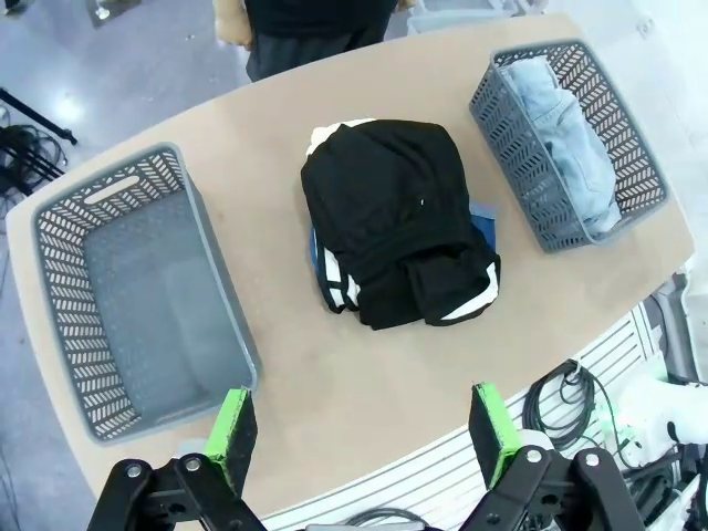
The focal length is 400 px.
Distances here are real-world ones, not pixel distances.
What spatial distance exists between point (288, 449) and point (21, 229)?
1.826 ft

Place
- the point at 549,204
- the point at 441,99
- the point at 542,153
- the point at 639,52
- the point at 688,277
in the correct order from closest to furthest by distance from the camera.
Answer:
1. the point at 542,153
2. the point at 549,204
3. the point at 441,99
4. the point at 639,52
5. the point at 688,277

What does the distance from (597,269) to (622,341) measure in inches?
10.90

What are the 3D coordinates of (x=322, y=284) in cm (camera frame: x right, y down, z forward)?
(-3.5, 2.2, 48.2)

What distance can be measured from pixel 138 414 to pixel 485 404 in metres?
0.519

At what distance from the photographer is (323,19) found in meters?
0.671

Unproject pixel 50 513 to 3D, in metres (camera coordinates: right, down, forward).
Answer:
(-1.324, 1.086, 1.129)

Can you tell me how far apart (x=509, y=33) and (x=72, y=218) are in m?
0.805

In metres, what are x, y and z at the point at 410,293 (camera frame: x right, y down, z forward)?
(0.073, 0.033, 0.486)

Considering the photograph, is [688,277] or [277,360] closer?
[277,360]

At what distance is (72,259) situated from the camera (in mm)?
462

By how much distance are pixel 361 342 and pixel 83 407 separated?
14.34 inches

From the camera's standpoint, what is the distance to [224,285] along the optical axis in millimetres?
410

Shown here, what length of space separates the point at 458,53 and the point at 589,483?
69.8 cm

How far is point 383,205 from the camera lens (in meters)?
0.437

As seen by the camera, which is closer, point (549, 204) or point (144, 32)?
point (549, 204)

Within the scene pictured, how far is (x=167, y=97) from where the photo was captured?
1.476 metres

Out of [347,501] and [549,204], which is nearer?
[549,204]

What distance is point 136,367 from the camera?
488 millimetres

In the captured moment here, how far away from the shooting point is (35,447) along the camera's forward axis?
1179 millimetres

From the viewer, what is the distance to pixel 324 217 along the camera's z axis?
1.487 feet

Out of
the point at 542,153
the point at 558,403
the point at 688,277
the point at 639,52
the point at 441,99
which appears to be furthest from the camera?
the point at 688,277

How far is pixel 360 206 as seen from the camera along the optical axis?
1.436 feet
